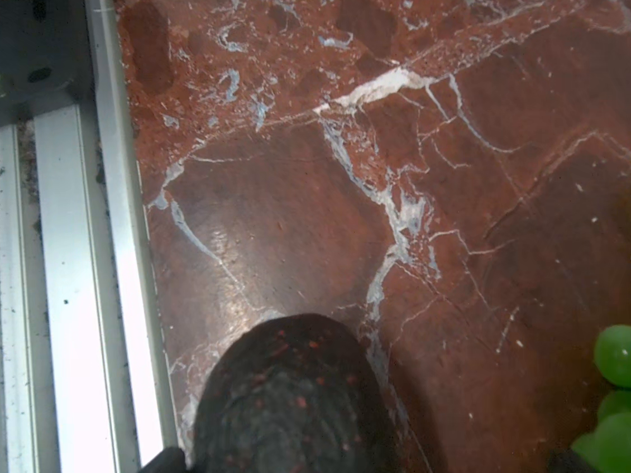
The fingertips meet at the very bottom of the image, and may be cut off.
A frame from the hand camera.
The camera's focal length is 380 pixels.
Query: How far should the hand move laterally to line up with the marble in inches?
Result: right by 0.9
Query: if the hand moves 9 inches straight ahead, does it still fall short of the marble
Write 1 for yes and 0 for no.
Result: 0
